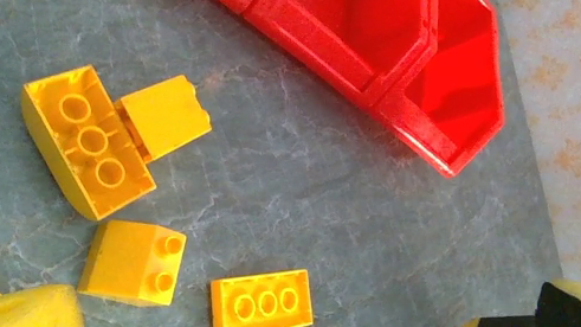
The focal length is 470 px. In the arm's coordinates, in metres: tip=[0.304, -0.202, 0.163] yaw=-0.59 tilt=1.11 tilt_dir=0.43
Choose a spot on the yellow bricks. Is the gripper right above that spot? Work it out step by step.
Yellow bricks: pixel (86, 138)
Spot straight below the gripper: (42, 323)
Gap right in the picture ~ -0.003 m
Gap up in the picture ~ 0.076 m
Picture right, in the arm's axes = (cos(yaw), sin(yaw)) = (cos(-0.59), sin(-0.59)) = (0.831, -0.556)
Picture up, in the arm's axes = (-sin(yaw), cos(yaw)) = (0.556, 0.831)
Move = gap right * picture right + gap up * picture up = -0.003 * (0.831, -0.556) + 0.076 * (0.556, 0.831) = (0.040, 0.065) m
Target = tip + move = (0.304, -0.202) + (0.040, 0.065) = (0.344, -0.137) m
Length of the move = sqrt(0.040**2 + 0.065**2) = 0.076 m
Lined up (within 0.02 m)? 0.076 >= 0.02, so no
